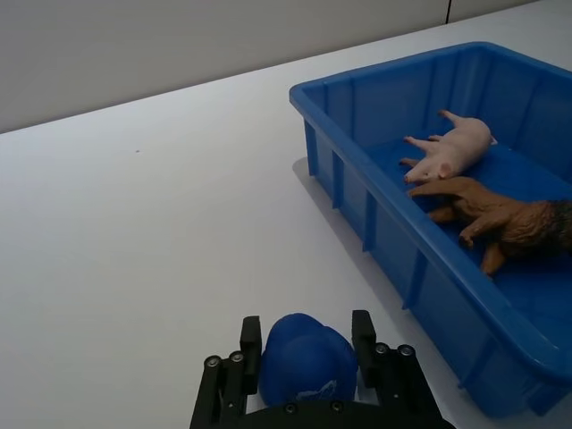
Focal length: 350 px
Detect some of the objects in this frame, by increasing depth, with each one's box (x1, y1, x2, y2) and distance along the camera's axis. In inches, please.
blue plastic bin: [290, 43, 572, 416]; 4.4 in
brown toy animal: [408, 177, 572, 276]; 7.5 in
pink toy pig: [400, 110, 496, 184]; 9.6 in

